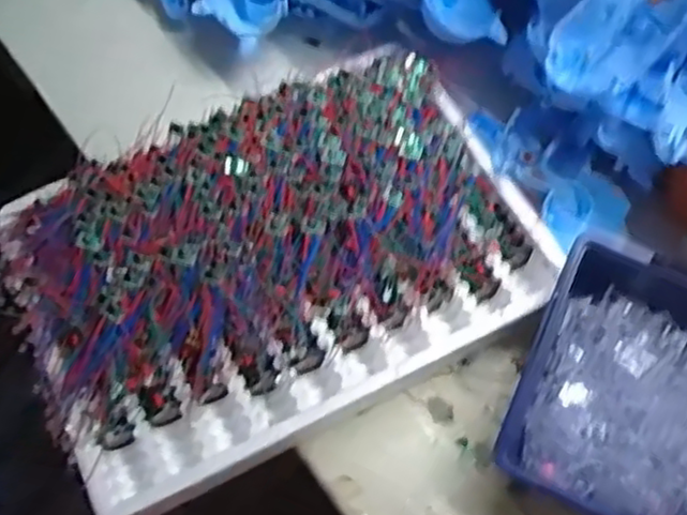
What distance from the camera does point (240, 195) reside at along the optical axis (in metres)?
0.51

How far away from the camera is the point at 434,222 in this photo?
0.52m

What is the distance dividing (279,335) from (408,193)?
13.5 cm

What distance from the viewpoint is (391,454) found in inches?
19.40

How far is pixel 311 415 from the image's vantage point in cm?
47.2

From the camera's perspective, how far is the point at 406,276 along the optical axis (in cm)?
50.8

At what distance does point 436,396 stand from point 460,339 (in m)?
0.05

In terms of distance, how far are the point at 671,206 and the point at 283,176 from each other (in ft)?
0.95

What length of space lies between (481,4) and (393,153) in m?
0.16

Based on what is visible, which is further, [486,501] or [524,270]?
[524,270]

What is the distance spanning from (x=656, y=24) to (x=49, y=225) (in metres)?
0.43

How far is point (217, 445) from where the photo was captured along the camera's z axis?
1.551 ft

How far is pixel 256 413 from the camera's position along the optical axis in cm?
48.2

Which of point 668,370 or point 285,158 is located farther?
point 285,158

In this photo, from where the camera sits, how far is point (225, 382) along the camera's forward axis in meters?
0.49

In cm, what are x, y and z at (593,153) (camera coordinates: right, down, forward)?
(18.9, -7.9, 55.5)

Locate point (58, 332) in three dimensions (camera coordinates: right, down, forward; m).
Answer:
(-0.189, 0.050, 0.487)

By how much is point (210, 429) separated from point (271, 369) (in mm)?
55

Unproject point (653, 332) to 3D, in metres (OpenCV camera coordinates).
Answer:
(0.204, 0.049, 0.486)

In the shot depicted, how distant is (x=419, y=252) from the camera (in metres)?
0.51
